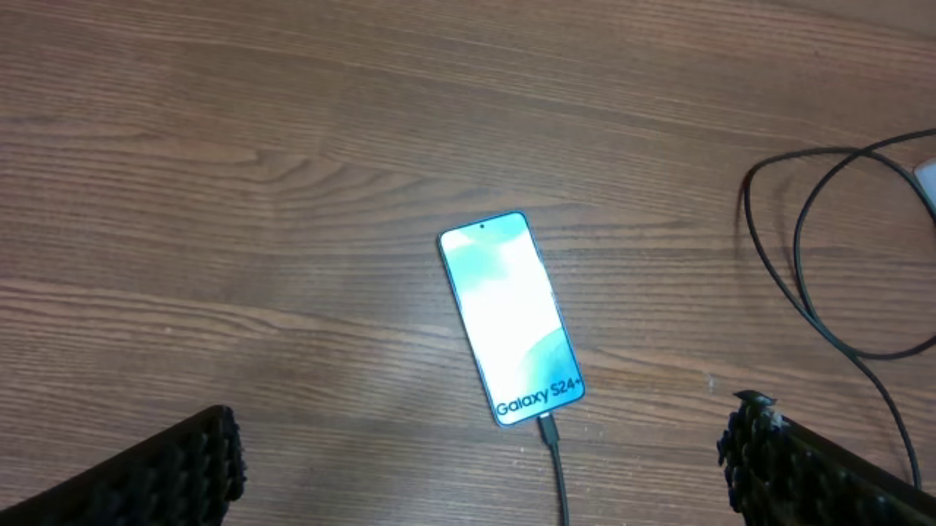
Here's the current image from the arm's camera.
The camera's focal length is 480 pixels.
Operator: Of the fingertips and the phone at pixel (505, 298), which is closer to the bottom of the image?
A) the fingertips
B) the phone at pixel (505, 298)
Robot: A
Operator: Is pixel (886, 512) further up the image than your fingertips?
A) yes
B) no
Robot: B
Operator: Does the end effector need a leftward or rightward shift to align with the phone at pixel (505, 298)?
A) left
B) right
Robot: B
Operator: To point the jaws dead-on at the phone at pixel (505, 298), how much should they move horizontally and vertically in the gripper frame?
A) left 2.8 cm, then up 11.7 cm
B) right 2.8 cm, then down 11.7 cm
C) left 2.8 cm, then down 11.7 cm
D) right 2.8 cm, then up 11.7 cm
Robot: B
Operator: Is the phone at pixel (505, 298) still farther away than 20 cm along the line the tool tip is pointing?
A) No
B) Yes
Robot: B
